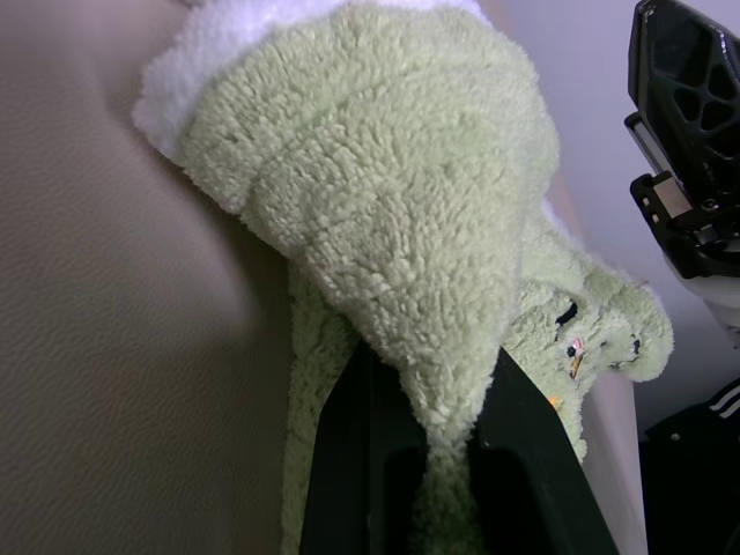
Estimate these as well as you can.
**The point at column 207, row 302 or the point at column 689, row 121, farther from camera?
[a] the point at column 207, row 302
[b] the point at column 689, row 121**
b

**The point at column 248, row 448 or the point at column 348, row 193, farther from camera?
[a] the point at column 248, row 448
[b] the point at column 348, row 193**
a

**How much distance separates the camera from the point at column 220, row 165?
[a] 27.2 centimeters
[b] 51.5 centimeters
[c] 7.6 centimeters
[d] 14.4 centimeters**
c

